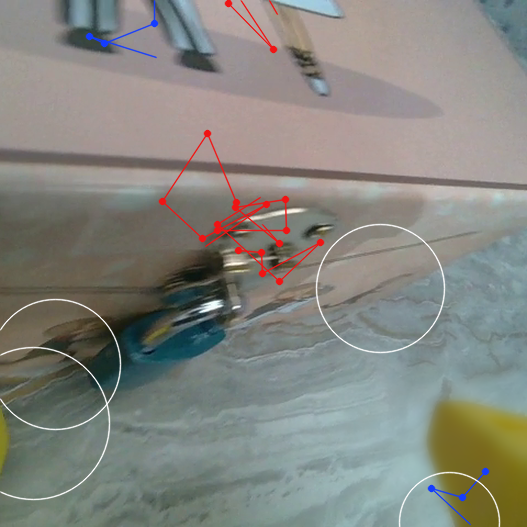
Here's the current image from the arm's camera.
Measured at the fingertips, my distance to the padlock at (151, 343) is 25 millimeters.
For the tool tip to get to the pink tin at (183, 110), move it 4 millimeters to the left, 66 millimeters up and 13 millimeters back.
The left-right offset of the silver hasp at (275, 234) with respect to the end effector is 9 millimeters to the right.
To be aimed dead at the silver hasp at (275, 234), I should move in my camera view up.
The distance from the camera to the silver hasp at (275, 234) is 69 millimeters.
